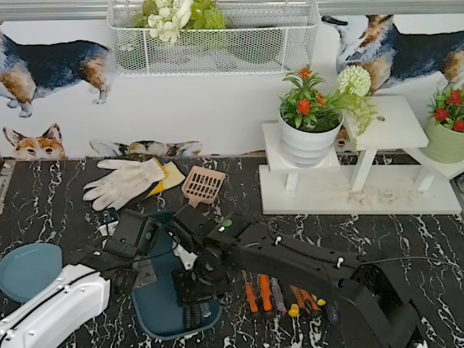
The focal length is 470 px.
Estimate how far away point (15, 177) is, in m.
1.212
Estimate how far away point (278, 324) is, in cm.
94.3
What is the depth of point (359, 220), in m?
1.113
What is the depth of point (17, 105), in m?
1.144
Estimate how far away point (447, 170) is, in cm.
99.1
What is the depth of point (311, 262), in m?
0.606
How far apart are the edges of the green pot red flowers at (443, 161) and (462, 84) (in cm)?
16.5
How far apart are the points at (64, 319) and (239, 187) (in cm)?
71.4
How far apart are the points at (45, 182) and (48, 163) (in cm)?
6.8
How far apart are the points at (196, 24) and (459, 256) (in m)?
0.761
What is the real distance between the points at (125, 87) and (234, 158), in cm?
33.4
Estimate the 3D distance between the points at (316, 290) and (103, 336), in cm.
49.8
